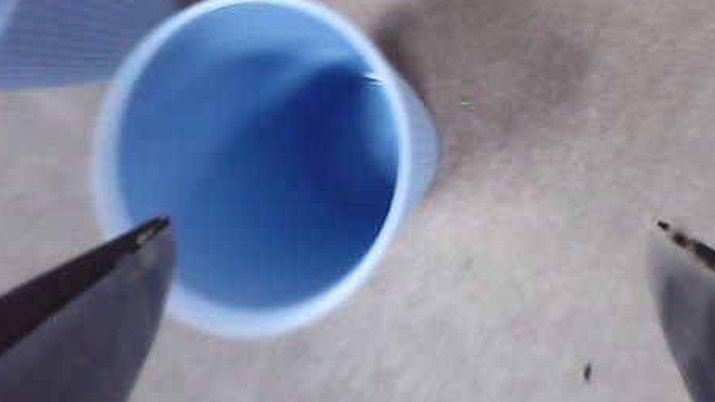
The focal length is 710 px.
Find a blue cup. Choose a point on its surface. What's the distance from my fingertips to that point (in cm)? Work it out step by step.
Where the fingertips would meet: at (422, 237), depth ≈ 13.4 cm
Blue cup: at (259, 125), depth ≈ 24.9 cm
Ahead = object depth − fingertip depth = 24.9 − 13.4 = 11.5 cm
Right of the fingertips ≈ -5.8 cm
Down from the fingertips ≈ -1.7 cm
Straight-line distance = √(ahead² + right² + down²) = √(11.5² + (-5.8)² + (-1.7)²) = 13.0 cm
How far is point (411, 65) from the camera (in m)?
0.28
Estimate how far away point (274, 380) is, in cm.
28.4
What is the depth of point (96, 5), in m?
0.25
